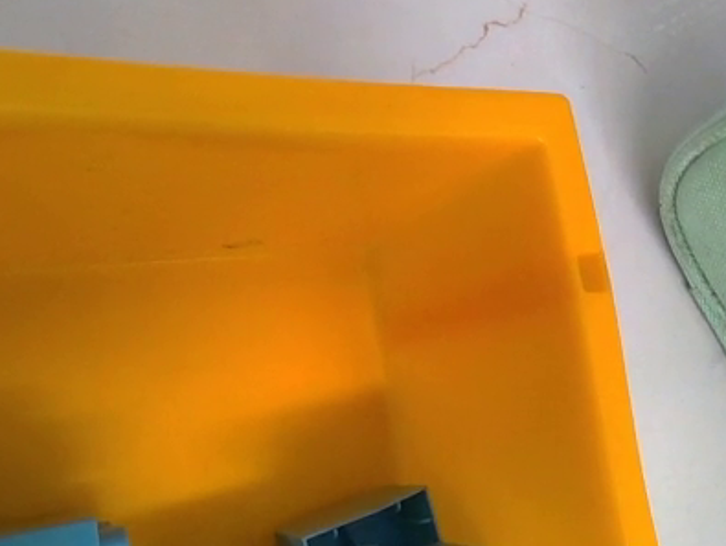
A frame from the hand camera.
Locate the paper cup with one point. I don't see any paper cup in this image.
